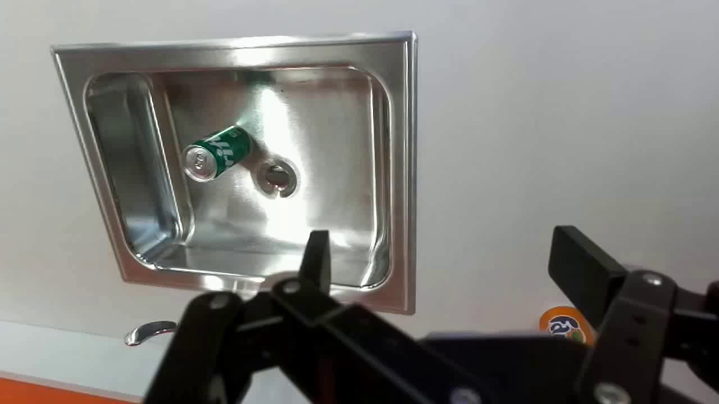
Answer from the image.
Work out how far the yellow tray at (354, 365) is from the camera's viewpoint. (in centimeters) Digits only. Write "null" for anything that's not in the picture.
null
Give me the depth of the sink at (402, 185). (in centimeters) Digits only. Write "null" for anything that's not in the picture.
50.3
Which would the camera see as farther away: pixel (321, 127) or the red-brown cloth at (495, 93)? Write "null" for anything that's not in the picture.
null
